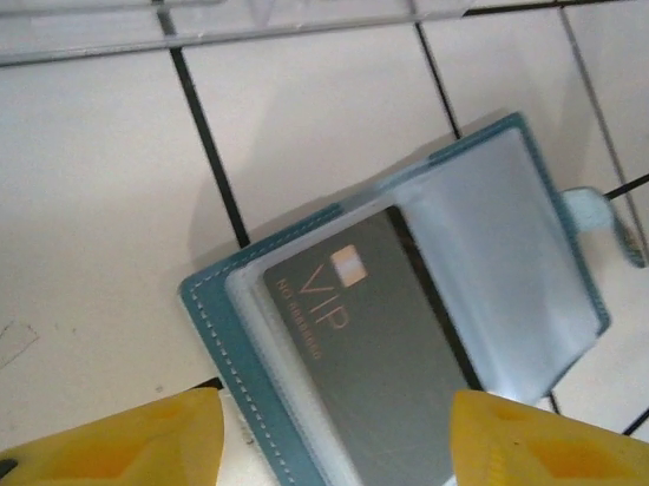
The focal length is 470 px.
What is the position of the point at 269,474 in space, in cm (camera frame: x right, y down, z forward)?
(-1.6, 6.7, 13.4)

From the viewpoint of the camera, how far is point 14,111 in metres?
0.120

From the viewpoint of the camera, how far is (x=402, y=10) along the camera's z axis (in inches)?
7.27

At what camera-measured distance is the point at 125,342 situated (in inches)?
4.83

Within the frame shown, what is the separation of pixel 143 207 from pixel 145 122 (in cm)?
2.5

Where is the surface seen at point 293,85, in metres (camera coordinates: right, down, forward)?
(-0.011, -0.053, 0.158)

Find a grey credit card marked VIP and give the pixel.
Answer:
[368,365]

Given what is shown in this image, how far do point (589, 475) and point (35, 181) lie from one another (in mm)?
135

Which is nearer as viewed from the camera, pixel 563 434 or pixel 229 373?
pixel 563 434

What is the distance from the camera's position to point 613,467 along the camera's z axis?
0.212ft

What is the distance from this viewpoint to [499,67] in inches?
8.11

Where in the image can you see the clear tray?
[190, 11]

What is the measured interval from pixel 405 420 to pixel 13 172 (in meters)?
0.130

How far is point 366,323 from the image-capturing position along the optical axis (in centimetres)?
14.3

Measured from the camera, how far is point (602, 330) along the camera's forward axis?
0.199 meters

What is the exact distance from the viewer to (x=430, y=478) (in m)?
0.144

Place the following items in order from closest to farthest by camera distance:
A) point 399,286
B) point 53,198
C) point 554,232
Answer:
point 53,198 < point 399,286 < point 554,232

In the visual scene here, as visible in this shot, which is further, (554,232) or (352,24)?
(554,232)

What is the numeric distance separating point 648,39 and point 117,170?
300 millimetres
